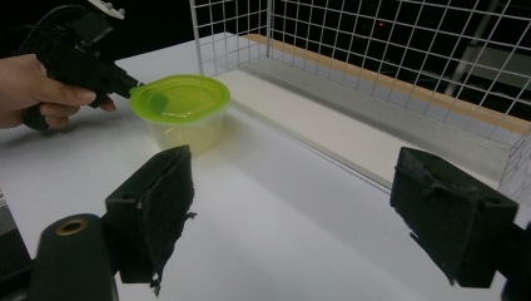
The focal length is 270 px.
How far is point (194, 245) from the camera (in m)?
0.229
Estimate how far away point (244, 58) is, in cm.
54.3
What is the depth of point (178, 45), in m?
0.594
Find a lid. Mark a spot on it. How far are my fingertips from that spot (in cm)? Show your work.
Where the fingertips would meet: at (286, 166), depth ~ 11.2 cm
Lid: at (182, 97), depth ~ 33.1 cm
Ahead = object depth - fingertip depth = 33.1 - 11.2 = 21.9 cm
Right of the fingertips ~ -10.9 cm
Down from the fingertips ~ -7.1 cm
Distance = sqrt(ahead**2 + right**2 + down**2) = sqrt(21.9**2 + (-10.9)**2 + (-7.1)**2) = 25.5 cm
